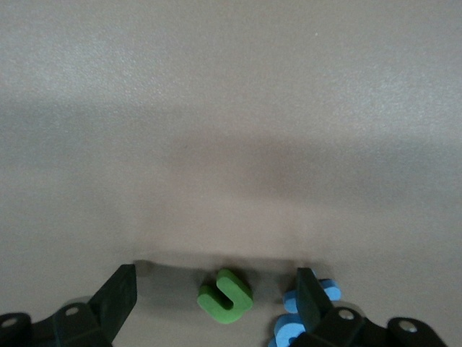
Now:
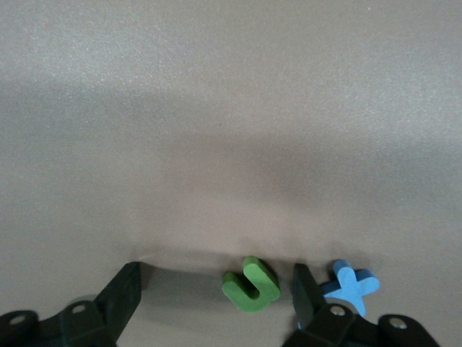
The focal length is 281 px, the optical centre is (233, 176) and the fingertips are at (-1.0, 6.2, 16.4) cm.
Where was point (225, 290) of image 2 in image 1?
[201, 303]
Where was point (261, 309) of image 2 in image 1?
[236, 319]
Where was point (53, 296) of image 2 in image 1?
[46, 299]
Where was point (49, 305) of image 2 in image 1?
[42, 307]
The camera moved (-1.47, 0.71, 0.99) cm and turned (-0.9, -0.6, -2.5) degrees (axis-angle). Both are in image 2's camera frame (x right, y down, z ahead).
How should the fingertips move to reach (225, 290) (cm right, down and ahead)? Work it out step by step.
In image 1: (201, 303)
Lens distortion: small
Corrected for the turn = (201, 303) rotated by (0.9, 0.6, 2.5) degrees = (199, 296)
Disparity in x = 199 - 225 = -26 px
Pixels from centre = 199 - 233 = -34 px
Depth = (focal length * move right - pixels from centre * move ahead) / disparity = (281 * (-1.47) - (-34) * 0.99) / (-26) = (-413.07 - (-33.66)) / (-26) = -379.41 / (-26) = 14.6 cm
Right of the camera = (x - centre x) * depth / focal length = (225 - 233) * 14.6 / 281 = -0.4 cm
Down from the camera = (y - centre y) * depth / focal length = (290 - 176) * 14.6 / 281 = 5.9 cm
Offset = (right, down, depth) - fingertips = (-0.4, 5.9, 14.6) - (-1.0, 6.2, 16.4) = (0.6, -0.3, -1.8) cm
Between the fingers? yes
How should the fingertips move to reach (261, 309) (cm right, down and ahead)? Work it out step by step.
In image 1: (236, 319)
Lens distortion: small
Corrected for the turn = (236, 319) rotated by (0.9, 0.6, 2.5) degrees = (233, 314)
Disparity in x = 233 - 261 = -28 px
Pixels from centre = 233 - 233 = 0 px
Depth = (focal length * move right - pixels from centre * move ahead) / disparity = (281 * (-1.47) - 0 * 0.99) / (-28) = (-413.07 - 0) / (-28) = -413.07 / (-28) = 14.8 cm
Right of the camera = (x - centre x) * depth / focal length = (261 - 233) * 14.8 / 281 = 1.5 cm
Down from the camera = (y - centre y) * depth / focal length = (309 - 176) * 14.8 / 281 = 7.0 cm
Offset = (right, down, depth) - fingertips = (1.5, 7.0, 14.8) - (-1.0, 6.2, 16.4) = (2.5, 0.8, -1.6) cm
Between the fingers? maybe
